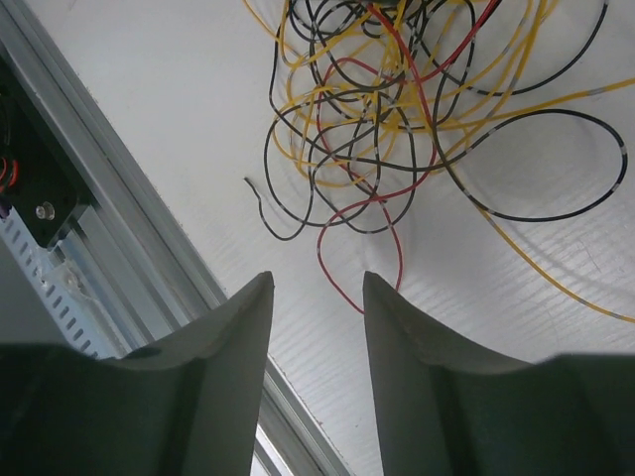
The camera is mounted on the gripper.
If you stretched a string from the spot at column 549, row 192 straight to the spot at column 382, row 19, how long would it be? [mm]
That's roughly 107 mm.

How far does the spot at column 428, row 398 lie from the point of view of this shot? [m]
It's about 0.063 m away.

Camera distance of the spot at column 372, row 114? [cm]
I'd estimate 18.7 cm.

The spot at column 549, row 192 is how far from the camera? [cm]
I'd estimate 16.3 cm.

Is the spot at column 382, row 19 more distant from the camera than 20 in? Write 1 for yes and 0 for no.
0

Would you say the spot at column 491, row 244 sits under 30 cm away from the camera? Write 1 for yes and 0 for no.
1

